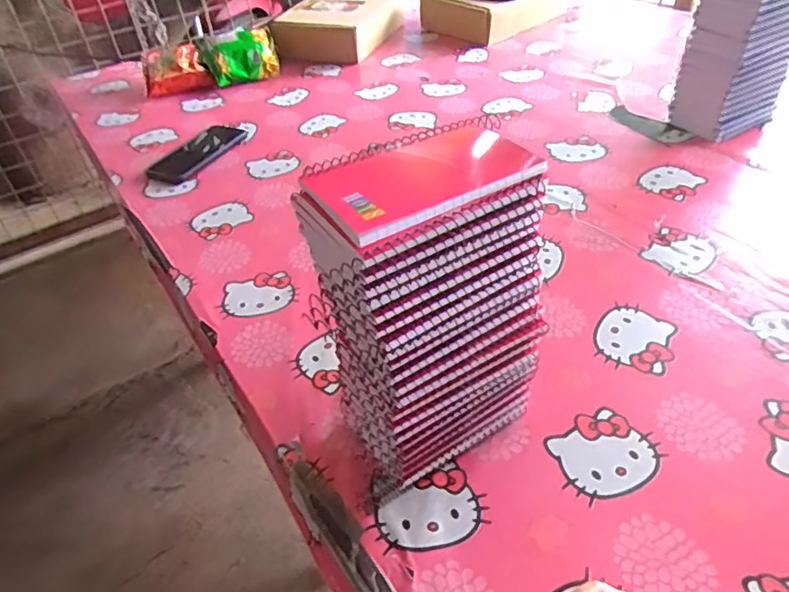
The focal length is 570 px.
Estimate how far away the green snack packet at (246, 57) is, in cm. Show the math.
Edges: (207, 66), (275, 46)
True span: about 14.0 cm
Span in pixels = sqrt((275 - 207)^2 + (66 - 46)^2) = 71 px
Distance from the camera = focal length * true span / span in pixels = 570 * 14.0 / 71 = 112.4 cm
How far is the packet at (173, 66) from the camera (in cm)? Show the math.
Edges: (146, 94), (214, 80)
True span: about 13.6 cm
Span in pixels = sqrt((214 - 146)^2 + (94 - 80)^2) = 69 px
Distance from the camera = focal length * true span / span in pixels = 570 * 13.6 / 69 = 112.3 cm
